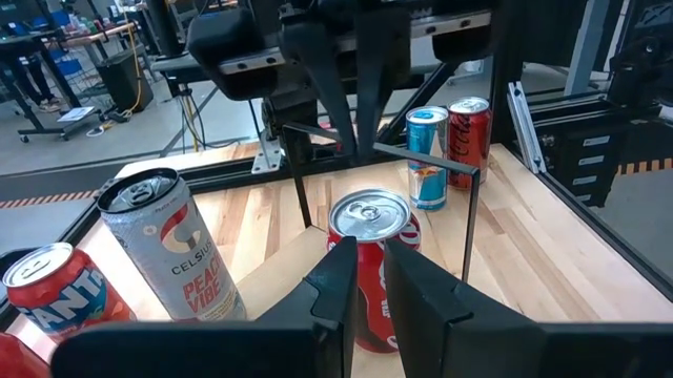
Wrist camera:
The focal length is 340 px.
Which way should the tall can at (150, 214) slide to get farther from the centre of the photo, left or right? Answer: left
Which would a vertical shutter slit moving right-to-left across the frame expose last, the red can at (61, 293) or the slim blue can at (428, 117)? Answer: the red can
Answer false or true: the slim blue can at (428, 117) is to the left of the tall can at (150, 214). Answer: false
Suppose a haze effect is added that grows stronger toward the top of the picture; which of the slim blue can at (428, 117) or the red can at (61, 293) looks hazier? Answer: the slim blue can
